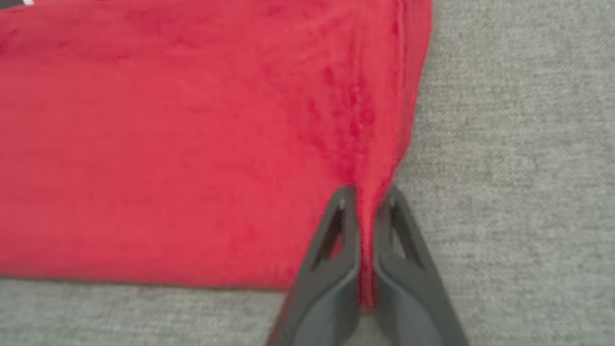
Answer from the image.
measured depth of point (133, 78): 0.138 metres.
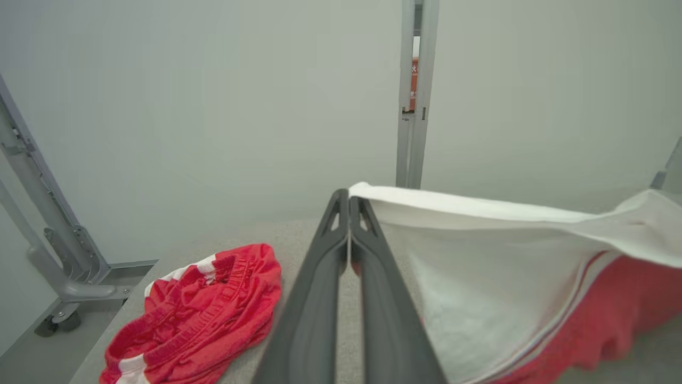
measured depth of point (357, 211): 0.095 metres.
